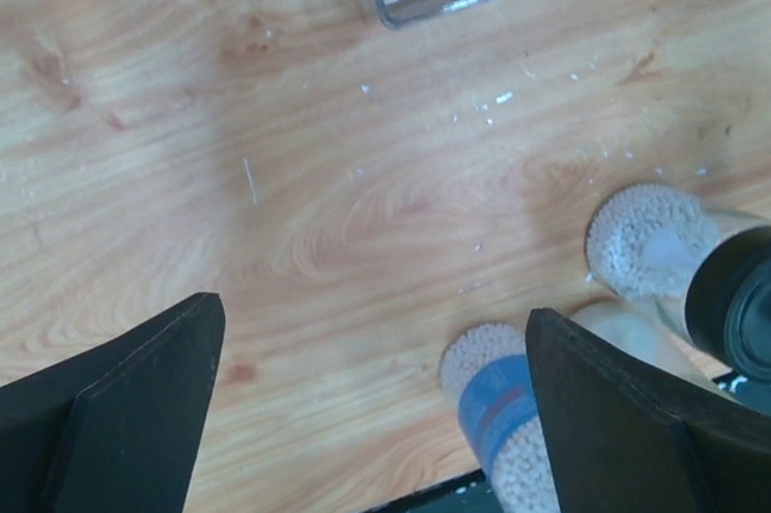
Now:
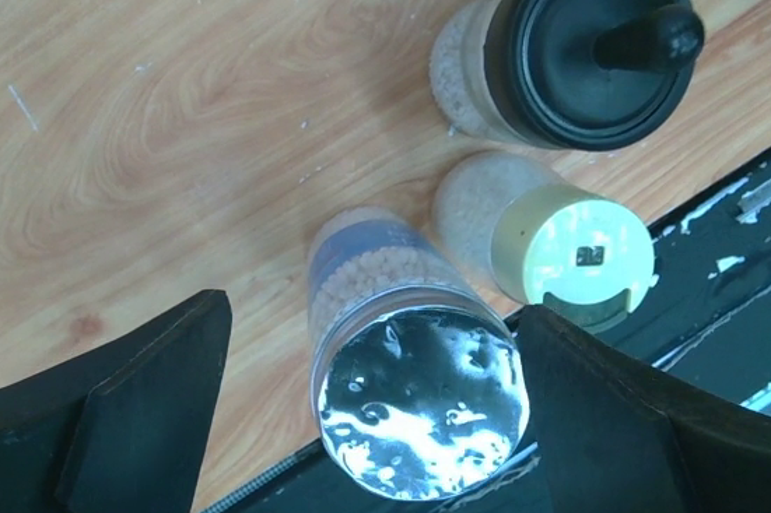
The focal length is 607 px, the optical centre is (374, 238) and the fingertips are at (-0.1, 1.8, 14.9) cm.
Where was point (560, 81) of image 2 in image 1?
[751, 328]
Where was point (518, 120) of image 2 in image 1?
[715, 351]
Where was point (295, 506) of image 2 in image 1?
out of view
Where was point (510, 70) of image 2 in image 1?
[726, 316]
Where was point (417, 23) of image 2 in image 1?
[592, 187]
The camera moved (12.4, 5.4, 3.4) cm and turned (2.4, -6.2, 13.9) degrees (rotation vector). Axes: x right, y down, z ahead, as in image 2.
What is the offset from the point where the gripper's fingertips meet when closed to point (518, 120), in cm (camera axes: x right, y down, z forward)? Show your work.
Match in image 1: (715, 351)
Lens distortion: small
Without the rotation = (715, 351) rotated by (-2.4, 6.2, -13.9) degrees = (832, 286)
Shift in x = 832 - 518 = 314 px
Pixels from centre = 832 - 374 = 458 px
Depth = (focal length · move right - pixels from centre · move ahead) / shift = (607 · 12.4 - 458 · 3.4) / 314 = (7526.8 - 1557.2) / 314 = 5969.6 / 314 = 19.0 cm
Right of the camera = (x - centre x) · depth / focal length = (518 - 374) · 19.0 / 607 = 4.5 cm
Down from the camera = (y - centre y) · depth / focal length = (120 - 238) · 19.0 / 607 = -3.7 cm
From the fingertips = (right, down, depth) - fingertips = (4.5, -3.7, 19.0) - (-0.1, 1.8, 14.9) = (4.6, -5.5, 4.1) cm
Between the fingers? no
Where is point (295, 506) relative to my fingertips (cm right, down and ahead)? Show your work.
Match in image 1: out of view, so can't triangulate
Depth ≈ 32.4 cm
Right of the camera ≈ -4.2 cm
Down from the camera ≈ 14.5 cm
From the fingertips = (right, down, depth) - fingertips = (-4.2, 14.5, 32.4) - (-0.1, 1.8, 14.9) = (-4.1, 12.7, 17.5) cm
Between the fingers? no
